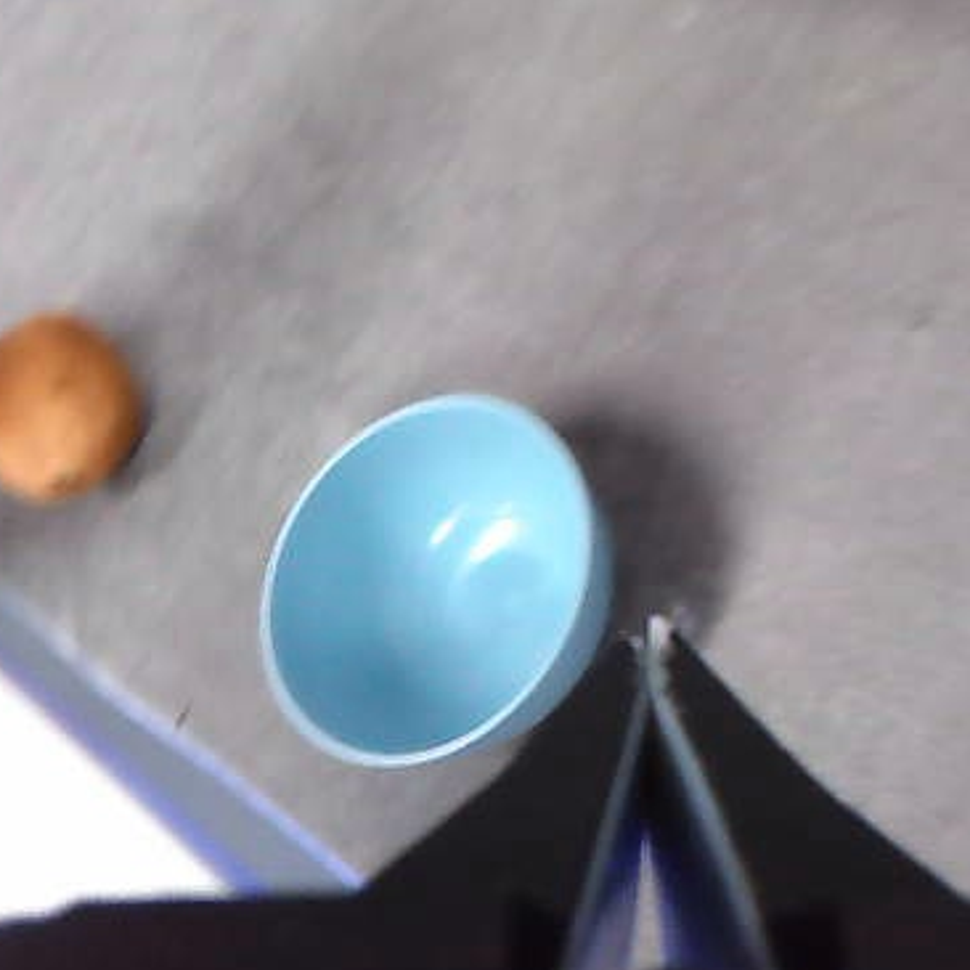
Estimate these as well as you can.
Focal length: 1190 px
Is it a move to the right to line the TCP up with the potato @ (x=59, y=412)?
no
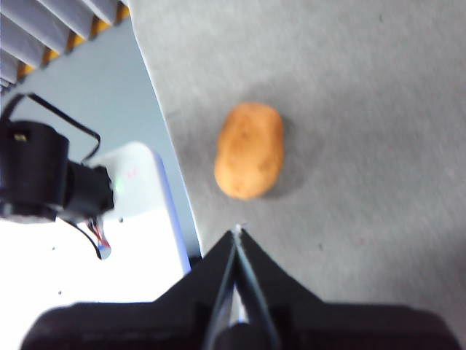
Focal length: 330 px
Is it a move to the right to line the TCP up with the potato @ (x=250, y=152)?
yes
